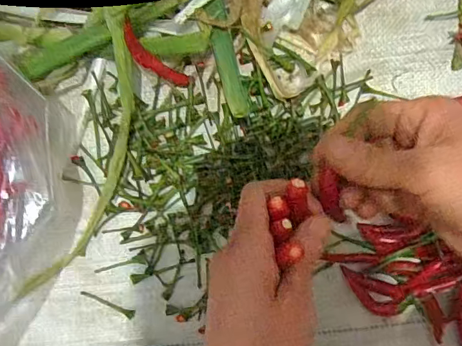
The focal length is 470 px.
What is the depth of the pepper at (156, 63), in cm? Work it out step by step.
Edges: (123, 26), (186, 87)
Actual span ≈ 6.5 cm
Span in the image = √((186 − 123)² + (87 − 26)²) = 88 px
Depth = focal length × actual span / span in the image = 470 × 6.5 / 88 = 34.7 cm
